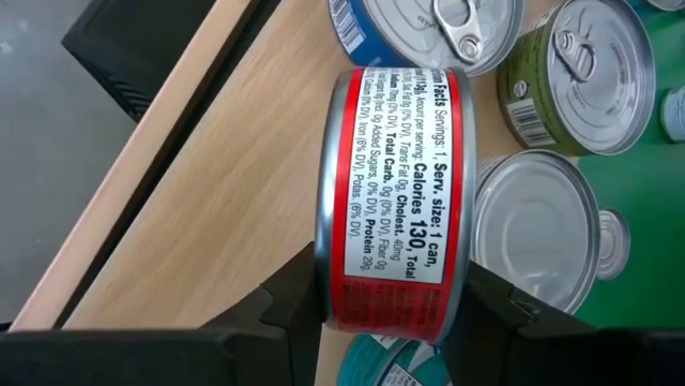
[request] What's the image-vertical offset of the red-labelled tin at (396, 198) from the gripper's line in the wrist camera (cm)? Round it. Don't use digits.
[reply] Up: three centimetres.
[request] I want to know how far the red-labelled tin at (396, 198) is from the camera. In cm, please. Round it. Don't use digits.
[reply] Seven centimetres.
